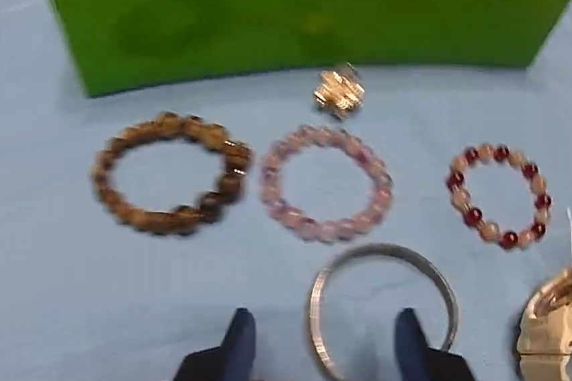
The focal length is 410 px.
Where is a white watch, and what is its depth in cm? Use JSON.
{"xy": [570, 324], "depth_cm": 12.3}
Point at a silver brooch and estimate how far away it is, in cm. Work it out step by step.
Pixel: (338, 93)
Edges: (314, 104), (360, 81)
Size in the image = √((360 - 314)² + (104 - 81)²) = 51 px
Real size ≈ 2.5 cm
Distance from the camera = focal length · real size / size in the image = 410 · 2.5 / 51 = 20.1 cm
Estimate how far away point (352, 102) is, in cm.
19.1
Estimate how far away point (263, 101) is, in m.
0.193
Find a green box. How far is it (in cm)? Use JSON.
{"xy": [309, 15], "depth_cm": 17.5}
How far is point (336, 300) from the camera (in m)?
0.152
